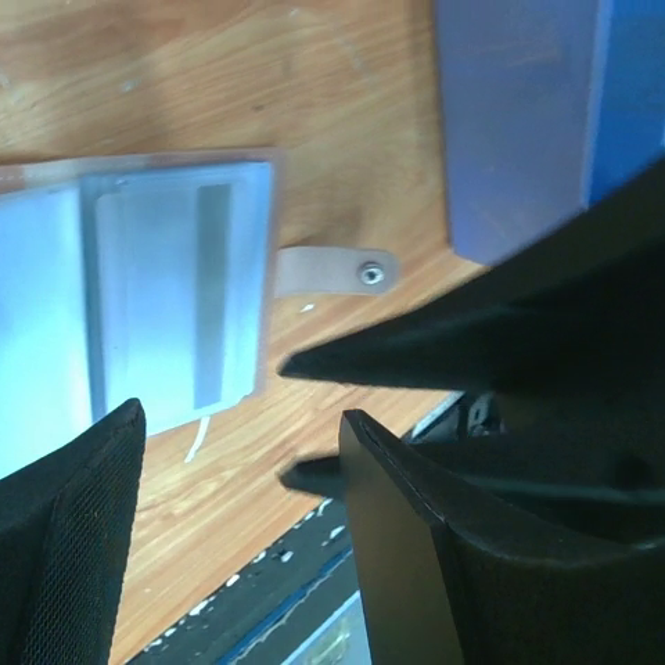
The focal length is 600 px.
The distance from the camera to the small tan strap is 266 millimeters.
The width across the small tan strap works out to 21 millimeters.
